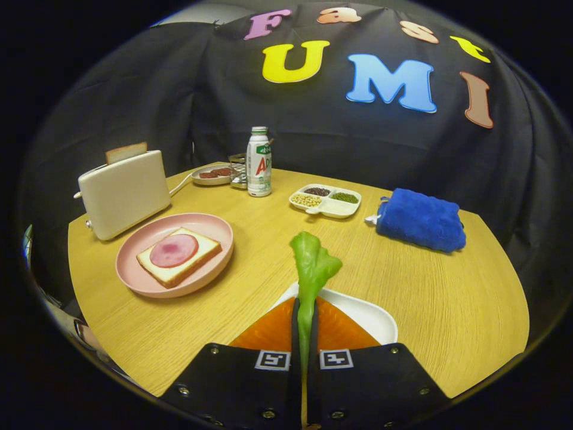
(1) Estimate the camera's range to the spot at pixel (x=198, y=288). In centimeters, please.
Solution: Looks like 22.8 centimeters.
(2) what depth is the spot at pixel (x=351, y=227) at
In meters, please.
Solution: It's roughly 0.384 meters from the lens.
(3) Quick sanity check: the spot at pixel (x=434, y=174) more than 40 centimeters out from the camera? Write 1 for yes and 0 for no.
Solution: 1
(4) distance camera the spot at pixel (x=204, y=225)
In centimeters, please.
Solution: Approximately 35.6 centimeters.
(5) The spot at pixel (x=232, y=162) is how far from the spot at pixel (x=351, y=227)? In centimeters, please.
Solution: Roughly 40.9 centimeters.
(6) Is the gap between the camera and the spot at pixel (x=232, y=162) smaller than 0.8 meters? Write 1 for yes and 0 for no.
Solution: 1
